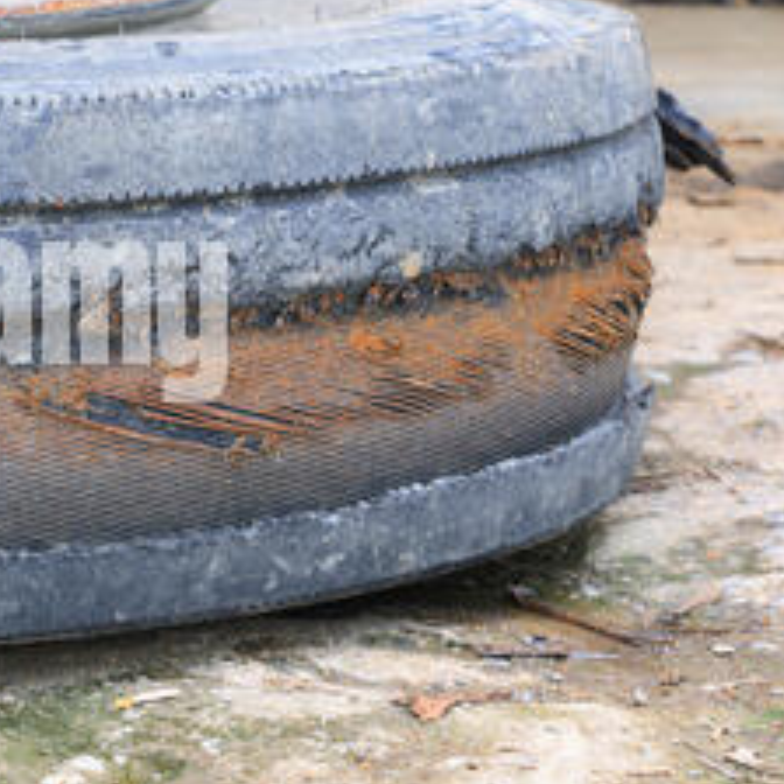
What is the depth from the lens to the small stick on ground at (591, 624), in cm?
157.4
